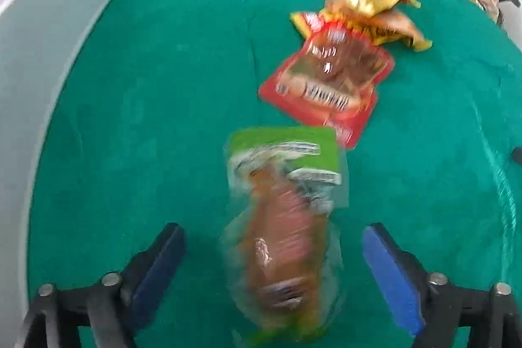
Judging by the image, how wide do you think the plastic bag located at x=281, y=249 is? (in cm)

Around 6.0 centimetres, I'd say.

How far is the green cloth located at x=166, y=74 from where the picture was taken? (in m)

Roughly 0.172 metres.

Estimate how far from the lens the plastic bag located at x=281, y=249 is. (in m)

0.101 metres from the camera.

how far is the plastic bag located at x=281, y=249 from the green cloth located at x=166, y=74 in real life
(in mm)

Just about 148 millimetres.

